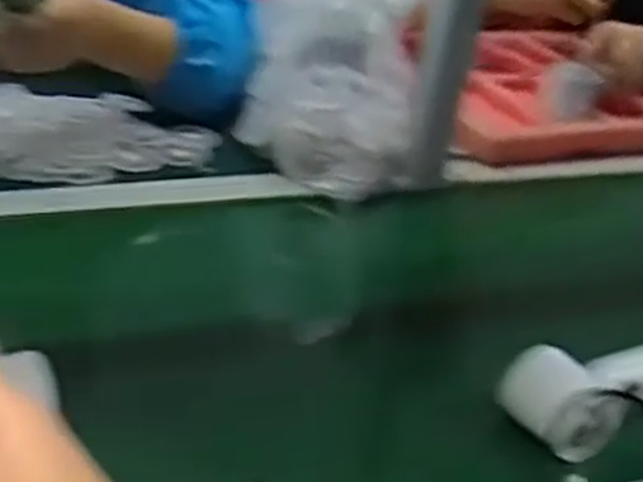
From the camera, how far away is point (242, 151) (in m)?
0.91

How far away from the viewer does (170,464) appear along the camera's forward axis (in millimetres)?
1084

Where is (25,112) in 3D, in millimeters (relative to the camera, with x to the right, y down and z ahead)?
(-299, -130, 906)

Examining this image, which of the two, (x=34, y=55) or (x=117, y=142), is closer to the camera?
(x=34, y=55)

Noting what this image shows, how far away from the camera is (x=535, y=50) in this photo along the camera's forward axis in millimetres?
1234

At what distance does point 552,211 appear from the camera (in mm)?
1276

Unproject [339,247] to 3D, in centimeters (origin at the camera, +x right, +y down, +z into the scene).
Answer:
(1.9, 0.8, 99.2)

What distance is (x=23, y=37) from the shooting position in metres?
0.73

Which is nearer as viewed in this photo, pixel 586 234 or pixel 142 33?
pixel 142 33

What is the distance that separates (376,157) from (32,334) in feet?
1.50

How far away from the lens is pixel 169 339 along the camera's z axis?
1057mm

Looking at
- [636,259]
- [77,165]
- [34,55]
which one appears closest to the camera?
[34,55]

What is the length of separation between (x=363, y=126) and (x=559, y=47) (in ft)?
1.33

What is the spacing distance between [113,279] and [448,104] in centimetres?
43.1

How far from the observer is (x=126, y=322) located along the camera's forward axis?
3.434 feet

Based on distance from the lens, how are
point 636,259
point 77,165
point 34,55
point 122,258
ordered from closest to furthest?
point 34,55 → point 77,165 → point 122,258 → point 636,259

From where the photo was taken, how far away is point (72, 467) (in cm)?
27.4

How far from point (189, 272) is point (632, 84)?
1.794ft

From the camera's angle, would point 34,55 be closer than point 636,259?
Yes

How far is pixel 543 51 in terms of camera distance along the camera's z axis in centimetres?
122.2

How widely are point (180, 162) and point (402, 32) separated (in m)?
0.25

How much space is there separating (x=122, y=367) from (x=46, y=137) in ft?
1.02

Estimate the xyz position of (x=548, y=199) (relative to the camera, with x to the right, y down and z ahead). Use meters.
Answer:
(0.310, -0.055, 1.272)
